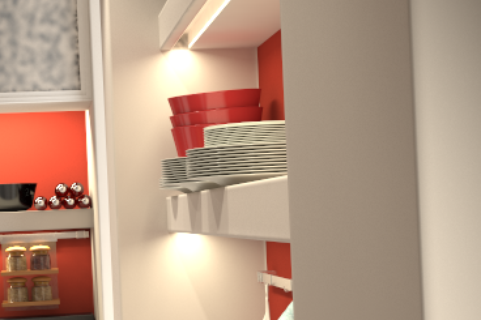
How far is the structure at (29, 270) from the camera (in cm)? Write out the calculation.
Endpoints: (29, 234), (29, 308)
Physical size: about 33.2 cm
Size in pixels = 308 - 234 = 74 px
Focal length: about 1160 px
Depth = focal length * physical size / size in pixels = 1160 * 33.2 / 74 = 520.4 cm
